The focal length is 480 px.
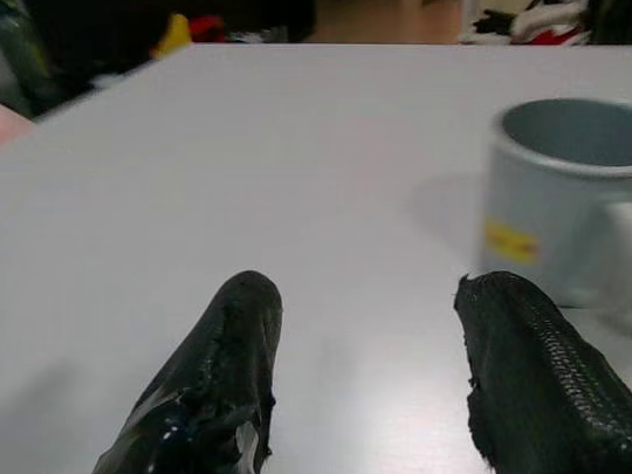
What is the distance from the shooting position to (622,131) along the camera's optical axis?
8.69 inches

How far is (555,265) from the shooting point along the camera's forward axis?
0.202m

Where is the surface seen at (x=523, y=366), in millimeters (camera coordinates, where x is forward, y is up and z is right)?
(68, -19, 31)

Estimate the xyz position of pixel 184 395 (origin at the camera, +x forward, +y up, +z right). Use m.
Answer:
(0.063, -0.021, -0.017)

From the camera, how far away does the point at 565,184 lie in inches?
7.16

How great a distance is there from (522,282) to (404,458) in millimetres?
121

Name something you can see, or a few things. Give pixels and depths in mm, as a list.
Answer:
- mug (576, 200): 183 mm

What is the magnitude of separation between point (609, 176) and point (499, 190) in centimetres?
4.5

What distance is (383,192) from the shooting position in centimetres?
32.3

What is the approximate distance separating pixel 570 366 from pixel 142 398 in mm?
58

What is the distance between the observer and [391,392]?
200mm

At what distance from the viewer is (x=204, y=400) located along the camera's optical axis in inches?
2.48

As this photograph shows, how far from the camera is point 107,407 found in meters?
0.212

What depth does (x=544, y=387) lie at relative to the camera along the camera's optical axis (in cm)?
6.3

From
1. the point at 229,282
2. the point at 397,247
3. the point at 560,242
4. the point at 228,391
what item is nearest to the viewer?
the point at 228,391

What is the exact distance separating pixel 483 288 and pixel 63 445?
0.192 metres

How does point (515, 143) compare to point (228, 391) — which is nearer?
point (228, 391)
